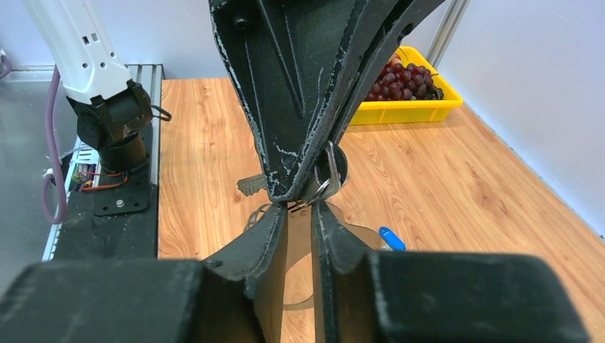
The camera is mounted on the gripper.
(1) Should the TCP slide left or right to align with the silver key near (250,186)?
Solution: left
(2) From where this photo was taken, how far away is the silver key near (250,186)?
Solution: approx. 14.0 centimetres
